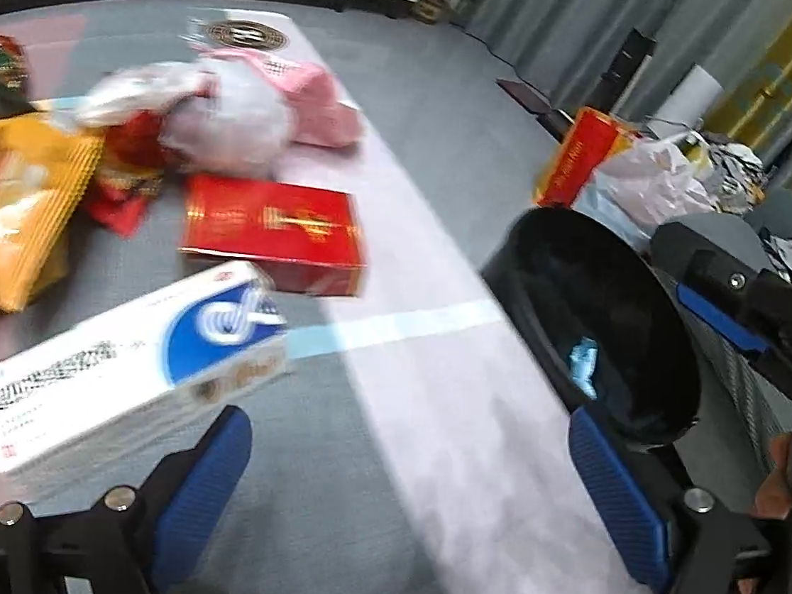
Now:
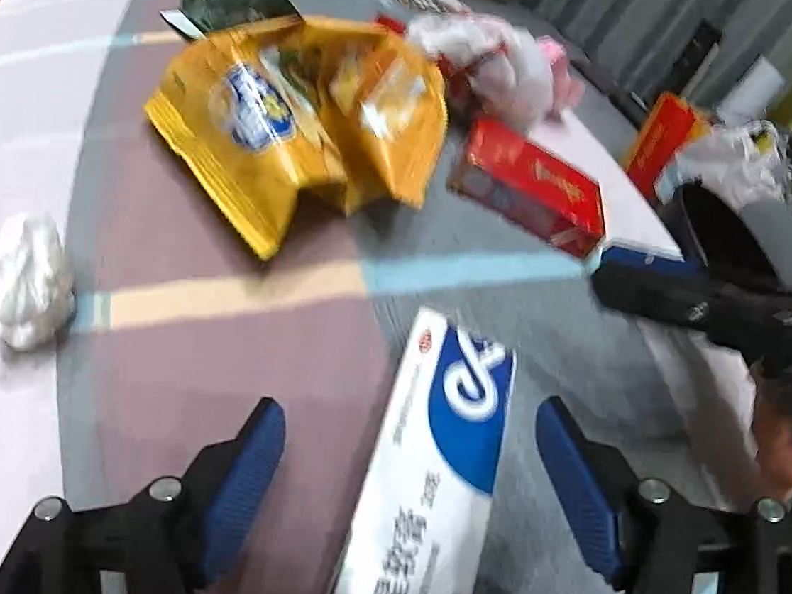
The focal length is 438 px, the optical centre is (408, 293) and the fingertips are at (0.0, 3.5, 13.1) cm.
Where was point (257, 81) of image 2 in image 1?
out of view
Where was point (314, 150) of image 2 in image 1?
out of view
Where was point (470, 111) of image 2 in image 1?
[183, 167]
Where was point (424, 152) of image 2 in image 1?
[33, 251]
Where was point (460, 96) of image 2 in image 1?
[166, 152]
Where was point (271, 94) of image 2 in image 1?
out of view
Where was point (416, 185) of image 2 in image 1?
[21, 289]
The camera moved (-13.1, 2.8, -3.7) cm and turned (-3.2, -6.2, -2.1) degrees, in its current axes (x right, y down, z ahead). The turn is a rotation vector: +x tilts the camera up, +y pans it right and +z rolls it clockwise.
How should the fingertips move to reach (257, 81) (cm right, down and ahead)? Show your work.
In image 1: out of view, so can't triangulate
Depth ≈ 13.3 cm
Right of the camera ≈ -5.2 cm
Down from the camera ≈ -7.4 cm
From the fingertips = (right, down, depth) - fingertips = (-5.2, -7.4, 13.3) - (0.0, 3.5, 13.1) = (-5.2, -10.9, 0.2) cm
Between the fingers? no
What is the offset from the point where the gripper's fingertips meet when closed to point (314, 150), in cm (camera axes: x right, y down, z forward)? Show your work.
In image 1: out of view, so can't triangulate
Depth ≈ 14.3 cm
Right of the camera ≈ -3.3 cm
Down from the camera ≈ -5.0 cm
From the fingertips = (right, down, depth) - fingertips = (-3.3, -5.0, 14.3) - (0.0, 3.5, 13.1) = (-3.3, -8.5, 1.2) cm
Between the fingers? no
